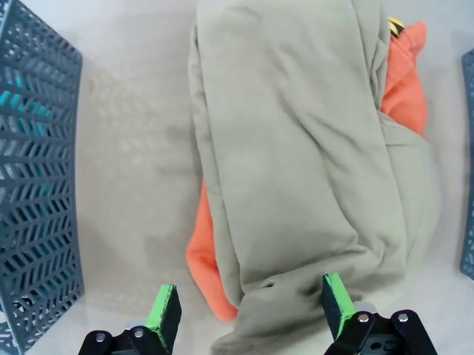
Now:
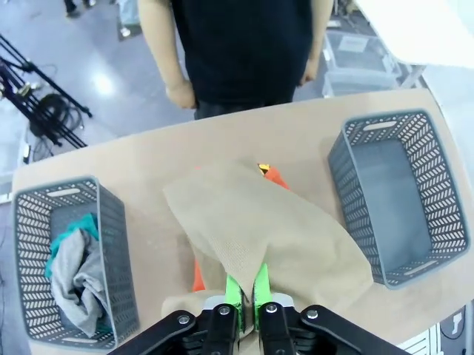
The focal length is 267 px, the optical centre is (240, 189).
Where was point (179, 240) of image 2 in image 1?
[178, 139]
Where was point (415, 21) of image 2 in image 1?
out of view
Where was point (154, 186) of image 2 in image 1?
[145, 25]
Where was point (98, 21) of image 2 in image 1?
out of view
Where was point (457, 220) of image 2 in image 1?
out of view
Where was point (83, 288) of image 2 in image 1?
out of view
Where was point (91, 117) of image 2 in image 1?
out of view
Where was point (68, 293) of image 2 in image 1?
out of view
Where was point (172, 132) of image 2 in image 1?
out of view
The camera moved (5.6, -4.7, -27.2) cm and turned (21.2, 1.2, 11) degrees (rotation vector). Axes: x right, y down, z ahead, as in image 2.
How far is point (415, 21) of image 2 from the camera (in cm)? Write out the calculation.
Same point in image 1: out of view, so can't triangulate
Depth ~ 69.9 cm
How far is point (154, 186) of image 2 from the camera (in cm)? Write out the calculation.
Same point in image 1: (145, 25)
Lens distortion: too large to triangulate
Depth ~ 53.4 cm
